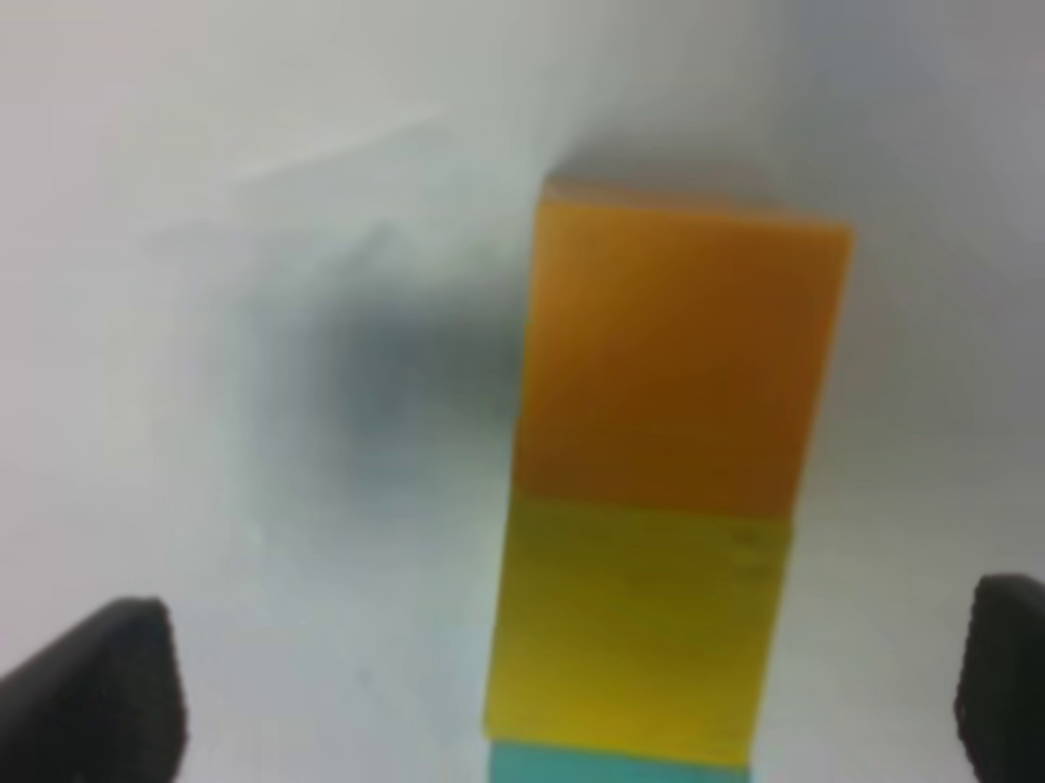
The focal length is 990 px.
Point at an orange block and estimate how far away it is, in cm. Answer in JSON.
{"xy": [680, 330], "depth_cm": 13.0}
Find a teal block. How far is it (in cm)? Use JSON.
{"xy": [506, 754], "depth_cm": 14.3}
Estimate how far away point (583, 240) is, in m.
0.13
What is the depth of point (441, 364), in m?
0.17
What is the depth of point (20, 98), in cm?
16.4
